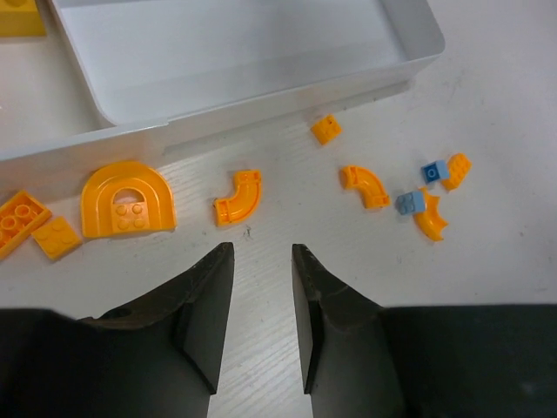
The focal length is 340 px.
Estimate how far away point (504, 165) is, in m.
0.326
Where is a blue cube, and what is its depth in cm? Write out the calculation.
Location: (411, 204)
Endpoints: (395, 205), (424, 200)
Size in the image = sqrt((424 - 395)^2 + (205 - 200)^2) = 29 px
Physical size: about 2.2 cm
Distance from the camera = focal length * physical size / size in the image = 340 * 2.2 / 29 = 25.8 cm
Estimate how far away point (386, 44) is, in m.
0.295
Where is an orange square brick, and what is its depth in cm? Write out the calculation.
Location: (57, 239)
Endpoints: (47, 224), (66, 252)
Size in the image = sqrt((66 - 47)^2 + (252 - 224)^2) = 34 px
Physical size: about 1.7 cm
Distance from the camera = focal length * physical size / size in the image = 340 * 1.7 / 34 = 17.0 cm
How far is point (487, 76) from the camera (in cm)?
34.5
